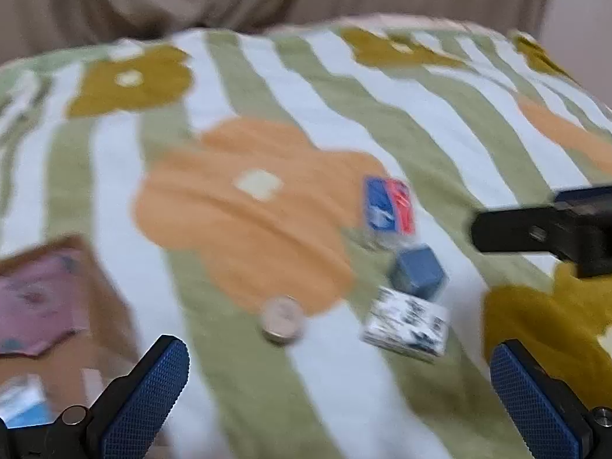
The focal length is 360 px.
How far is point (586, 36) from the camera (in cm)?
83.5
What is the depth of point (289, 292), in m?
0.30
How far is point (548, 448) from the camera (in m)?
0.07
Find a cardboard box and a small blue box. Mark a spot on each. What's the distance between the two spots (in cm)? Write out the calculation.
Cardboard box: pixel (96, 353), depth ~ 14.0 cm
Small blue box: pixel (416, 272), depth ~ 29.3 cm
Offset across the image ~ 18.6 cm
Depth offset = 29.3 - 14.0 = 15.3 cm
Straight-line distance = sqrt(offset across the image**2 + depth offset**2) = sqrt(18.6**2 + 15.3**2) = 24.1 cm
